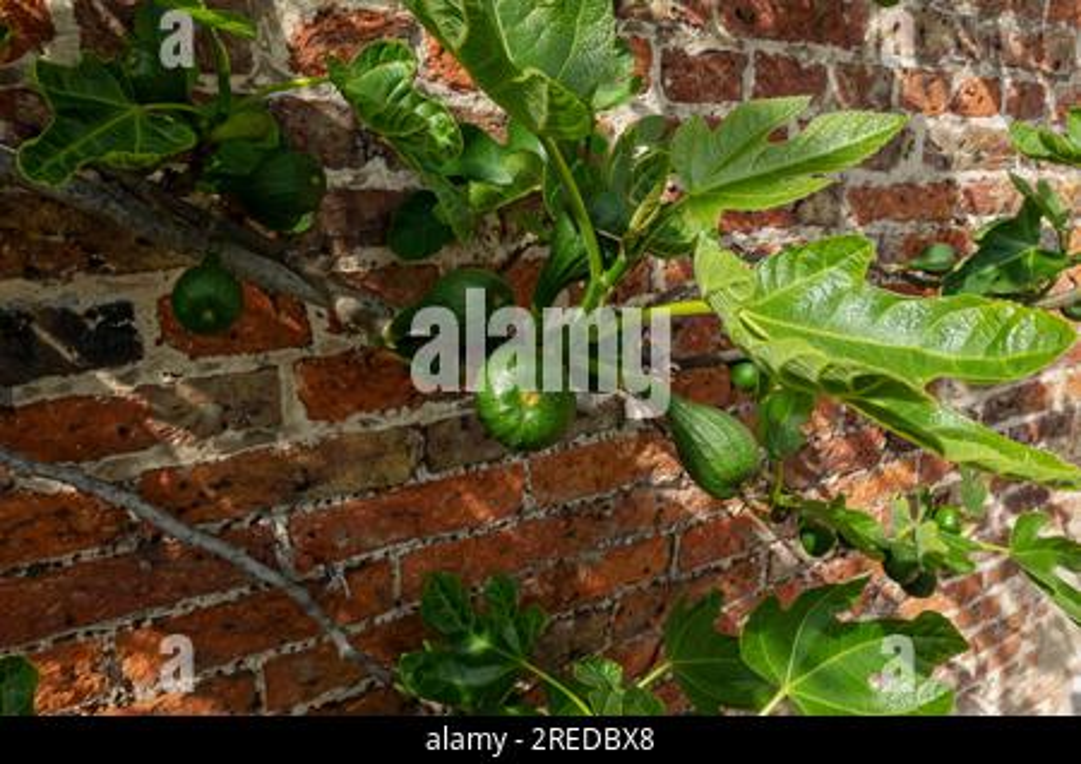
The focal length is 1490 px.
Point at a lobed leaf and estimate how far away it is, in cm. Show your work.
Pixel: (849, 657)
Endpoints: (741, 637), (952, 693)
Span in the image = sqrt((952 - 741)^2 + (693 - 637)^2) = 218 px
Physical span ≈ 15.3 cm
Depth = focal length * physical span / span in the image = 1490 * 15.3 / 218 = 104.6 cm
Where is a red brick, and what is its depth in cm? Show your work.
Pixel: (282, 476)
Endpoints: (147, 498), (416, 455)
Span in the image = sqrt((416 - 147)^2 + (498 - 455)^2) = 272 px
Physical span ≈ 19.9 cm
Depth = focal length * physical span / span in the image = 1490 * 19.9 / 272 = 109.0 cm
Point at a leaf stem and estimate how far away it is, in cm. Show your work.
Pixel: (580, 219)
Endpoints: (553, 140), (594, 306)
Span in the image = sqrt((594 - 553)^2 + (306 - 140)^2) = 171 px
Physical span ≈ 9.9 cm
Depth = focal length * physical span / span in the image = 1490 * 9.9 / 171 = 86.3 cm
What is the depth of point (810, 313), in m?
0.753
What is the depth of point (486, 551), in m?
1.212
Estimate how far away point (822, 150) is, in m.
0.817
